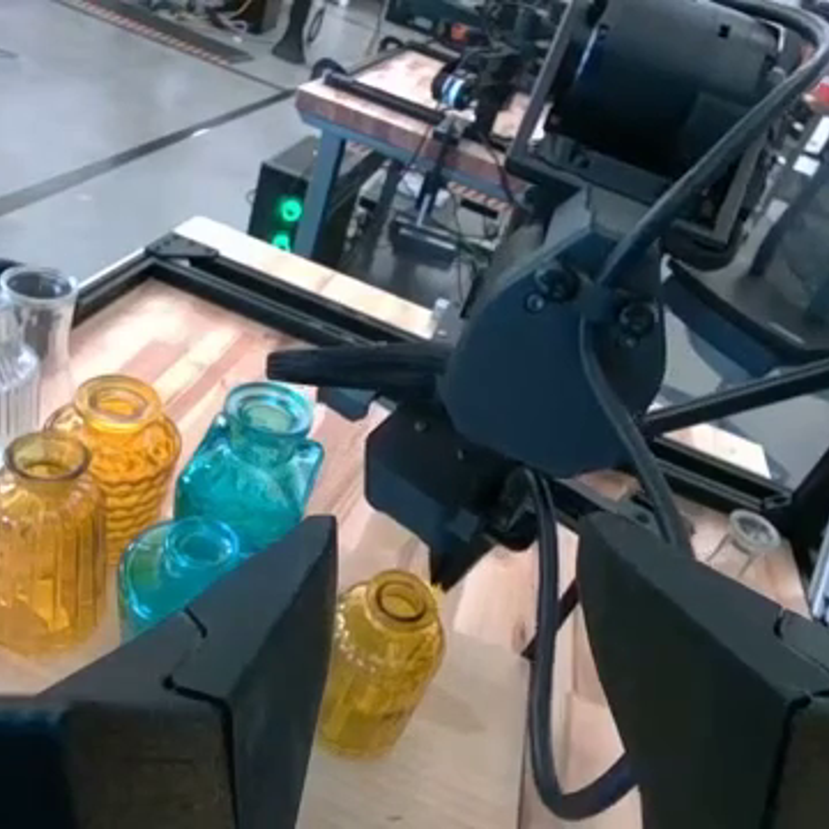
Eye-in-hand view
Question: Estimate the left/right move needed to align the gripper with the amber-yellow vase near 35,590. (Unit: m)
Answer: Left: 0.185 meters

Question: Where is the teal vase near 178,556 left-right relative to the gripper fingers, and how far (m)?
Answer: Left: 0.112 meters

Question: Ignoring left-right and up-down, how far ahead of the fingers along the gripper's axis is the amber-yellow vase near 35,590 (m)?
Answer: 0.208 meters

Question: Euclidean distance, fingertips → the amber near 388,622 (m)?
Answer: 0.223 meters

Question: How far must you still advance to be level with the teal vase near 178,556 (m)?
Answer: 0.201 meters

